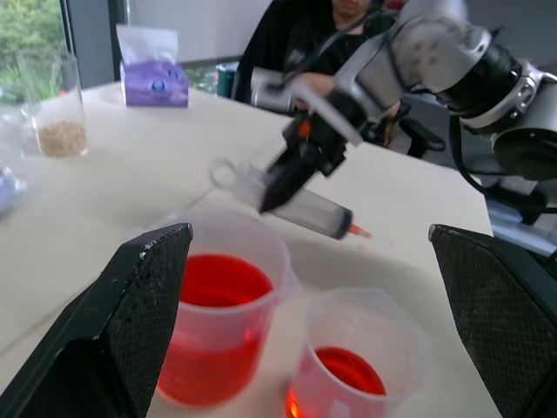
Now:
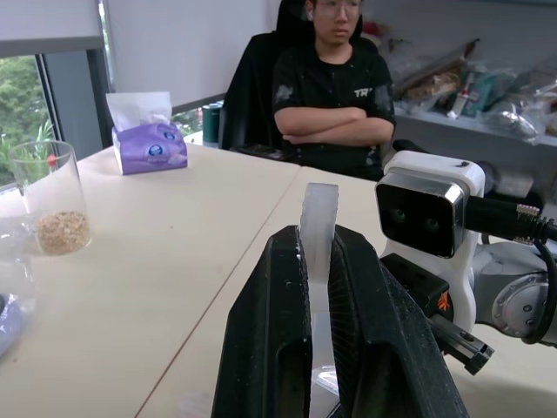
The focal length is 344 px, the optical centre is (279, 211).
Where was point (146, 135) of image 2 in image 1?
[151, 70]
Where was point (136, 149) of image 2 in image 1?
[140, 81]
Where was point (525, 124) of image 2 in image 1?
hidden
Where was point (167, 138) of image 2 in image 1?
[171, 76]
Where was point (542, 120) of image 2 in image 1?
hidden
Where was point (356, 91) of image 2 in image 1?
hidden
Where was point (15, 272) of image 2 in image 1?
[12, 152]
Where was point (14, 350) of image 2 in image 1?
[6, 216]
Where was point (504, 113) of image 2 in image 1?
hidden
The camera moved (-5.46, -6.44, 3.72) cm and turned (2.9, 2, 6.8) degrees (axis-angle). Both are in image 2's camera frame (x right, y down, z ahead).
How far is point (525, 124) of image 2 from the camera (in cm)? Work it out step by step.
Same point in image 1: hidden, so can't triangulate
Estimated depth ~ 126.0 cm
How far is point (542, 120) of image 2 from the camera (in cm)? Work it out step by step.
Same point in image 1: hidden, so can't triangulate
Estimated depth ~ 127.6 cm
